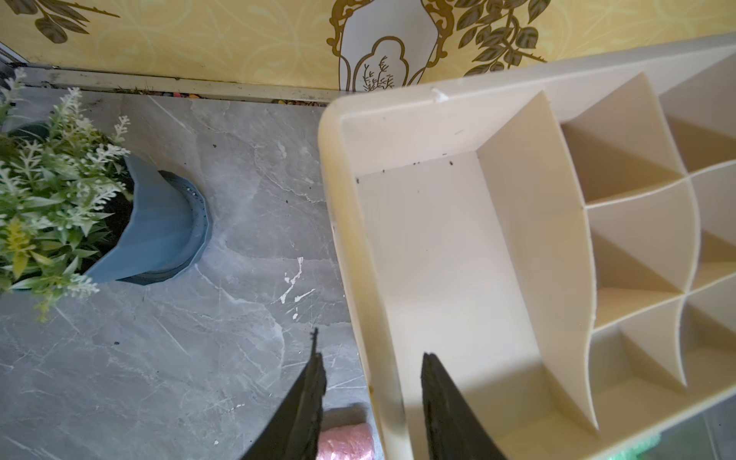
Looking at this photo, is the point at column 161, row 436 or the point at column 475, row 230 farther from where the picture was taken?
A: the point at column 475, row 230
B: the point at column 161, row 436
B

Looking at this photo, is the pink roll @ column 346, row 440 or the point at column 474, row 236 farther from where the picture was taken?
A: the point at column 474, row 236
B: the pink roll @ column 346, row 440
B

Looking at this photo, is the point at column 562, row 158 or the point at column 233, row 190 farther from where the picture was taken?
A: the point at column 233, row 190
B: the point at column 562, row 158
A

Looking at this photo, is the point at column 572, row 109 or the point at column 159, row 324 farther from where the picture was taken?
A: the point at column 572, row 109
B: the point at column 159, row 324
B

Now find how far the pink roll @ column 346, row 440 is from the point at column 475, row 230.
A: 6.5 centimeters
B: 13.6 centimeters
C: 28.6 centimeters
C

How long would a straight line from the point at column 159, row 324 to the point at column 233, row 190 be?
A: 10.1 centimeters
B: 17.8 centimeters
B

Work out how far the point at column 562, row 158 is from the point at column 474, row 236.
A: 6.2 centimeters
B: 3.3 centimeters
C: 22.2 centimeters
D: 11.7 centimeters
A

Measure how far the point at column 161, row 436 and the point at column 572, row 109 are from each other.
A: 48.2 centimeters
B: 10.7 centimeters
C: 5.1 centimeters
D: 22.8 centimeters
A

